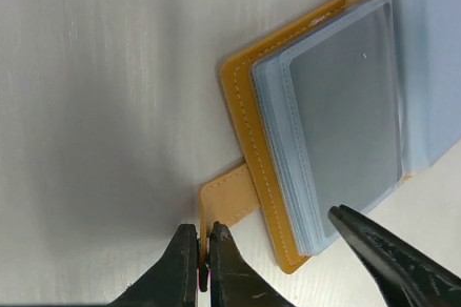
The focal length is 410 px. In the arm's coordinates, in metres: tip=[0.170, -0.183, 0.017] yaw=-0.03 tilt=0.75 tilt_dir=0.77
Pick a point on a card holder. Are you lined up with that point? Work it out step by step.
Card holder: pixel (353, 98)
Spot straight below the gripper: (196, 228)
Gap right in the image ~ 0.067 m
Gap up in the image ~ 0.044 m
Image right, in the arm's axes = (cos(yaw), sin(yaw)) = (cos(-0.03), sin(-0.03)) = (1.000, -0.030)
Image up, in the arm's axes = (-sin(yaw), cos(yaw)) = (0.030, 1.000)
Move = gap right * image right + gap up * image up = 0.067 * (1.000, -0.030) + 0.044 * (0.030, 1.000) = (0.068, 0.042) m
Goal = tip + move = (0.170, -0.183) + (0.068, 0.042) = (0.238, -0.141) m
Length of the move = sqrt(0.068**2 + 0.042**2) = 0.080 m
Lined up (within 0.02 m)? 0.080 >= 0.02, so no
